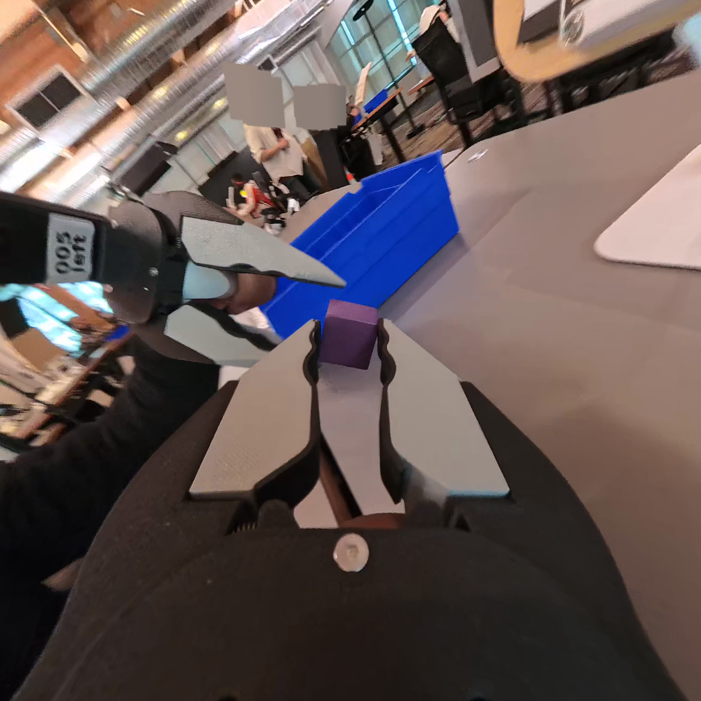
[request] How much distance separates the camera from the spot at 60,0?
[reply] 2602 millimetres
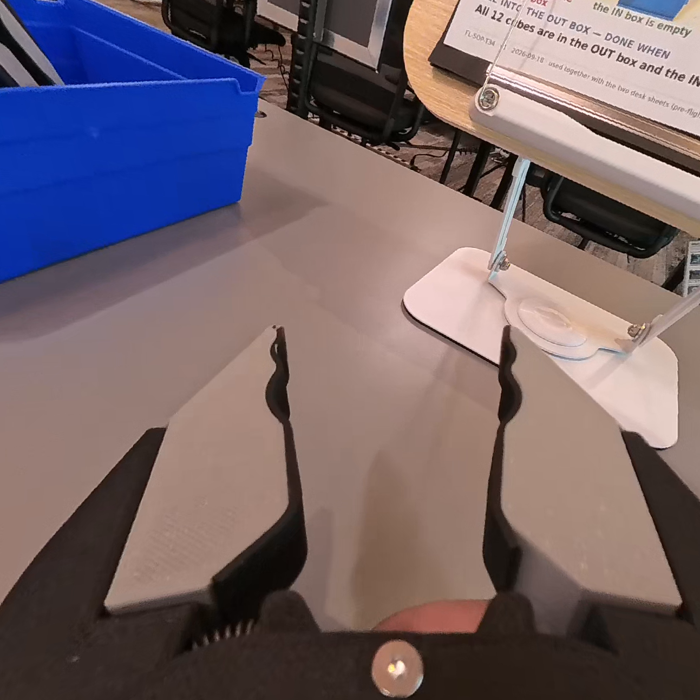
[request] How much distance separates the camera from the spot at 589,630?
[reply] 56 millimetres
